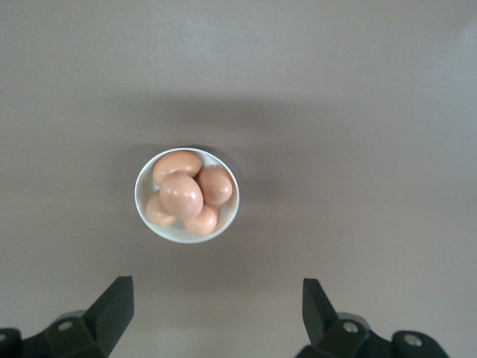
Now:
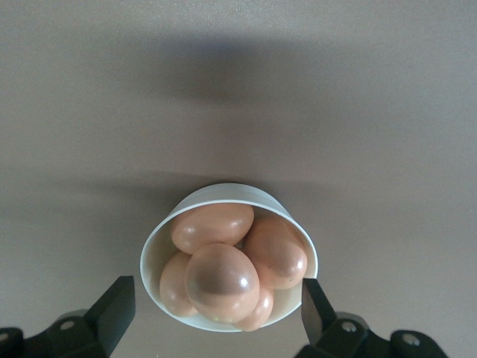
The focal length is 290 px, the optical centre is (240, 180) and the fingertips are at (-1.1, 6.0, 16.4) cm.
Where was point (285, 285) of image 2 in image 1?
[219, 201]
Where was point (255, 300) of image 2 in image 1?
[200, 206]
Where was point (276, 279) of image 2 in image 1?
[214, 198]
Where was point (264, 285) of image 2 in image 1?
[209, 205]
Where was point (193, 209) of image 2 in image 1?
[164, 157]
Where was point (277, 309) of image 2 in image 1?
[220, 224]
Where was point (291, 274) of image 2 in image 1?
[222, 194]
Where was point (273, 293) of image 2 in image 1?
[216, 212]
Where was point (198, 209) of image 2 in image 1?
[167, 157]
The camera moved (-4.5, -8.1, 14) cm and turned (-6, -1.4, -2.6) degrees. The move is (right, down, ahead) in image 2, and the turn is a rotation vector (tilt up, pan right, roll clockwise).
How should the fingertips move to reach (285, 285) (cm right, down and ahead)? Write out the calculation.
Match in image 1: (219, 201)
Lens distortion: small
With the camera's turn undone = (219, 201) rotated by (6, 1.4, 2.6) degrees = (226, 170)
Shift in y = 170 − 285 = -115 px
Pixels from centre = 170 − 180 = -10 px
Depth = (focal length × move down − pixels from centre × move ahead) / shift = (290 × (-8.1) − (-10) × 14) / (-115) = (-2349 − (-140)) / (-115) = -2209 / (-115) = 19.2 cm
Right of the camera = (x − centre x) × depth / focal length = (285 − 240) × 19.2 / 290 = 3.0 cm
Down from the camera = (y − centre y) × depth / focal length = (285 − 180) × 19.2 / 290 = 7.0 cm
From the fingertips = (right, down, depth) − fingertips = (3.0, 7.0, 19.2) − (-1.1, 6.0, 16.4) = (4.1, 1.0, 2.8) cm
Between the fingers? no
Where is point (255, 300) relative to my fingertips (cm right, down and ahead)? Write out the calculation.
Match in image 1: (200, 206)
Lens distortion: small
With the camera's turn undone = (200, 206) rotated by (6, 1.4, 2.6) degrees = (207, 174)
Shift in y = 174 − 300 = -126 px
Pixels from centre = 174 − 180 = -6 px
Depth = (focal length × move down − pixels from centre × move ahead) / shift = (290 × (-8.1) − (-6) × 14) / (-126) = (-2349 − (-84)) / (-126) = -2265 / (-126) = 18.0 cm
Right of the camera ≈ 0.9 cm
Down from the camera ≈ 7.6 cm
From the fingertips = (right, down, depth) − fingertips = (0.9, 7.6, 18.0) − (-1.1, 6.0, 16.4) = (2.0, 1.6, 1.6) cm
Between the fingers? maybe
